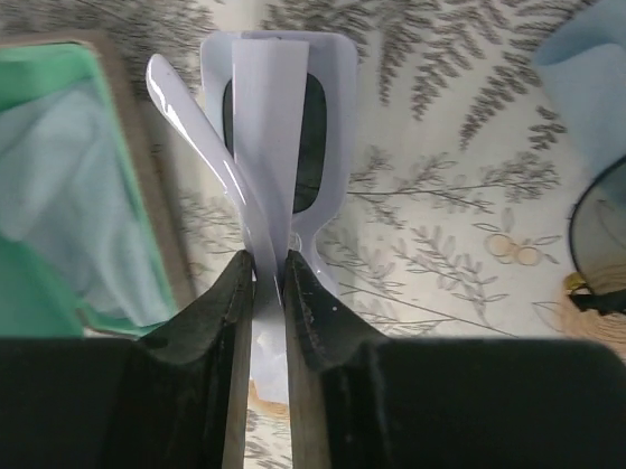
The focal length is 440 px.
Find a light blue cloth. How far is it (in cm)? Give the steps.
Location: (52, 194)
Edge pixels: (4, 237), (128, 199)
Size in pixels = √((128 − 4)² + (237 − 199)²) = 130 px
True size ≈ 5.5 cm
Distance from the camera = focal length × true size / size in pixels = 440 × 5.5 / 130 = 18.6 cm
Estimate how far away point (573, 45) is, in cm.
12.4
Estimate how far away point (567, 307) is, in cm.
16.1
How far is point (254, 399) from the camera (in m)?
0.26
